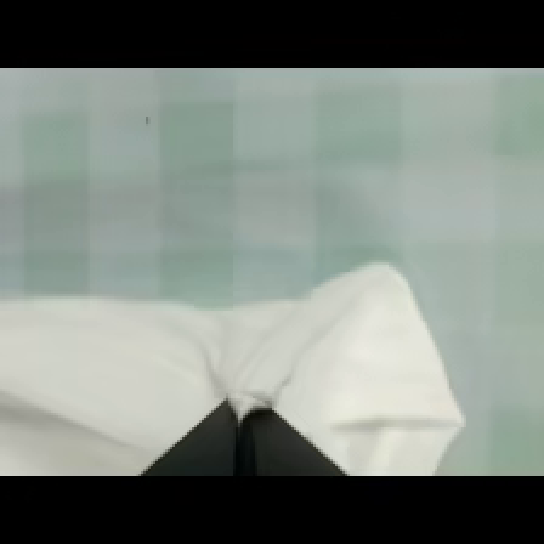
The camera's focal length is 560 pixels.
What's the camera's distance to the point at column 234, row 166?
1) 57.0 centimeters
2) 28.1 centimeters
3) 13.9 centimeters
2

which of the point at column 258, row 421 and the point at column 292, row 299 does the camera see from farther away
1) the point at column 258, row 421
2) the point at column 292, row 299
2

what's the real distance the point at column 292, row 299 to the point at column 35, row 241
1) 28.0 centimeters
2) 14.7 centimeters
2

Guess how far the point at column 154, row 142 is from the lens.
1) 29.1 centimeters
2) 123.8 centimeters
3) 255.5 centimeters
4) 60.0 centimeters
1

Distance from camera to the point at column 35, row 241: does it exceed 20 centimeters?
1) Yes
2) No
1

What's the distance from my viewpoint to the point at column 57, row 212?
1) 30.6 centimeters
2) 54.9 centimeters
3) 98.8 centimeters
1

Find the distance between the point at column 275, row 224 and the camera.
1) 128.0 centimeters
2) 46.1 centimeters
3) 76.8 centimeters
4) 27.7 centimeters
4

